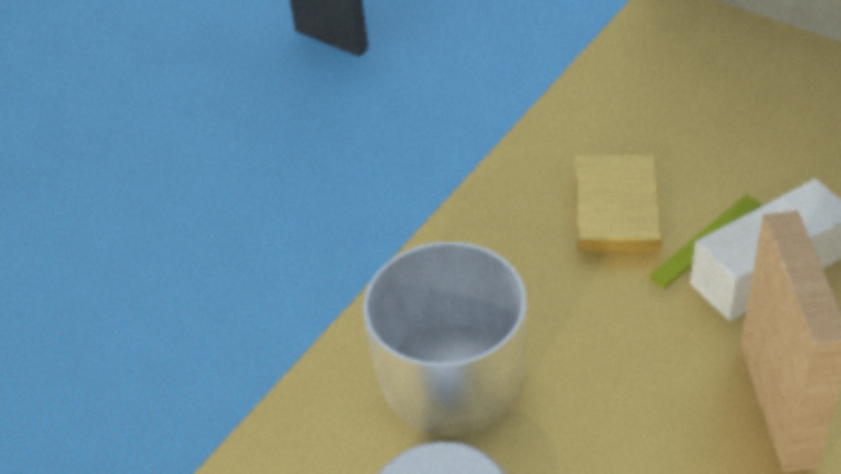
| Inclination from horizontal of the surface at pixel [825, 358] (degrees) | 90 |
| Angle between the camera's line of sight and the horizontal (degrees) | 46 |
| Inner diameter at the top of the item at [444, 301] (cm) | 9.1 |
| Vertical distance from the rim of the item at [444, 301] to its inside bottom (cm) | 7.2 |
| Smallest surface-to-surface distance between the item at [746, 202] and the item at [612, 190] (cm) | 1.0 |
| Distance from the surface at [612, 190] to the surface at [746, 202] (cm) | 9.6 |
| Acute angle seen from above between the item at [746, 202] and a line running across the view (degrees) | 43 |
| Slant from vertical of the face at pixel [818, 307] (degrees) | 90 |
